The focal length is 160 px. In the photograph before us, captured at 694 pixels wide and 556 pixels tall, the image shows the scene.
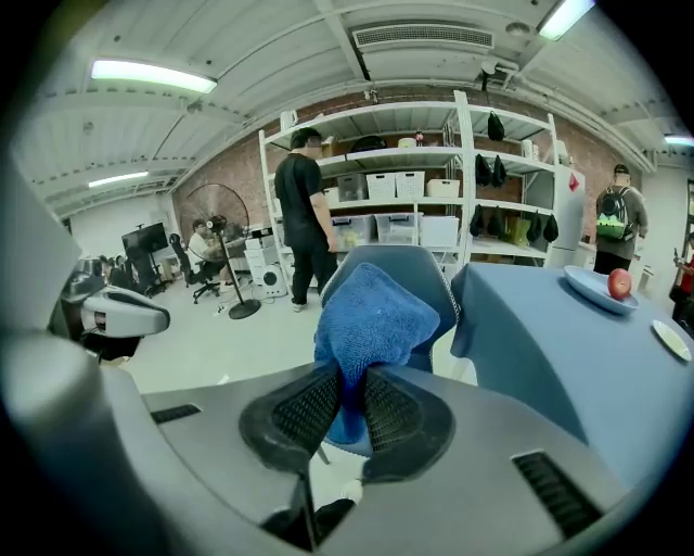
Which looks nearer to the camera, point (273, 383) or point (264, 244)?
point (273, 383)

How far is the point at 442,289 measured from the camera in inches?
17.67

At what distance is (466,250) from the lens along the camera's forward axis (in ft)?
4.06

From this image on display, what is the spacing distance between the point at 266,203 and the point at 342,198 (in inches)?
60.25

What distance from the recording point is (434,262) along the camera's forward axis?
0.48m

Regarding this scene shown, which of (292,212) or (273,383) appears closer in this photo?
(273,383)

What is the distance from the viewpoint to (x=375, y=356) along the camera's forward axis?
97 mm

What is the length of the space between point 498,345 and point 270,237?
2.41m

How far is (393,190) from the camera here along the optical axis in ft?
4.24

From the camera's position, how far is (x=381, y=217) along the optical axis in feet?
4.54

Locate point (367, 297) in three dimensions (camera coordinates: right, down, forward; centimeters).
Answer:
(1.2, 1.4, 12.0)

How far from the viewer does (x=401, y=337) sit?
0.353 ft

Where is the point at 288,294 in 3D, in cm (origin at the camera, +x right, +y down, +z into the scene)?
(-77.7, 20.3, 196.6)

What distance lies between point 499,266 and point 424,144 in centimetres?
148.3

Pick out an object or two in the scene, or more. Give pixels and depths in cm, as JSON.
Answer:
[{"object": "chair", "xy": [403, 274], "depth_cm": 50.7}]

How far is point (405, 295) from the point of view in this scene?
0.12m

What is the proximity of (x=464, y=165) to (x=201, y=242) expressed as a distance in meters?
2.53

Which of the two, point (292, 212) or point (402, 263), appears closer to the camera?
point (402, 263)
